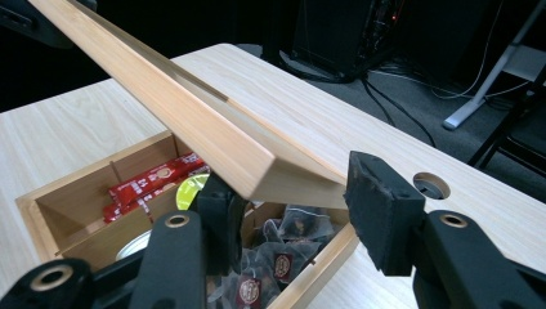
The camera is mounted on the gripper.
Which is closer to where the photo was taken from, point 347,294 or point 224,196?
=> point 224,196
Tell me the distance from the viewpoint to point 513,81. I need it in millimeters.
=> ~1659 mm
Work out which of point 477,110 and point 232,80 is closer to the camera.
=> point 232,80
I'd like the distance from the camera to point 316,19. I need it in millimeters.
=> ~1691 mm
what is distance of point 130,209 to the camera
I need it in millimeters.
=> ~275 mm
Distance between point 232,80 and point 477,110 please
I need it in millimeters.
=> ~1800 mm
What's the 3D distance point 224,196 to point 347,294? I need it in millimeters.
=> ~257 mm
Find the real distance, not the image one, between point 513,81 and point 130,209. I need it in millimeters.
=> ~2154 mm
